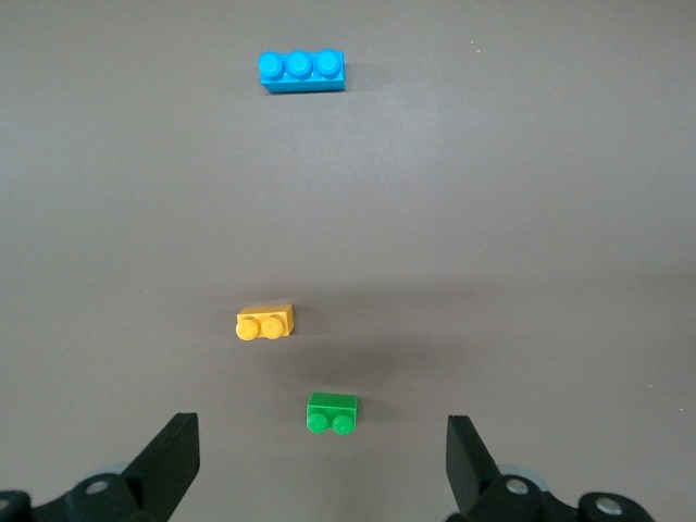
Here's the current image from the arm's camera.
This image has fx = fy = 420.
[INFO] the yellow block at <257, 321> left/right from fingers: left by 10.6 cm
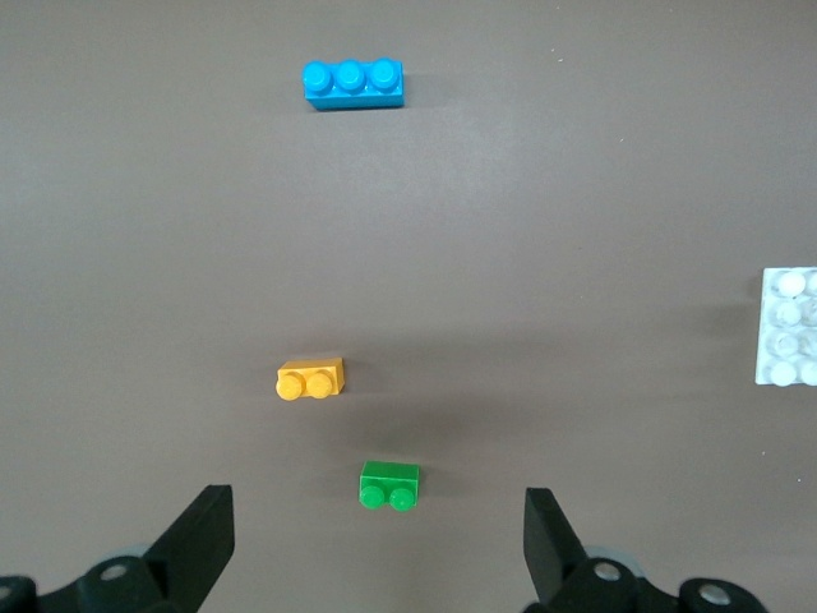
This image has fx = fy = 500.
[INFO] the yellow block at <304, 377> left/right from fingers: left by 10.4 cm
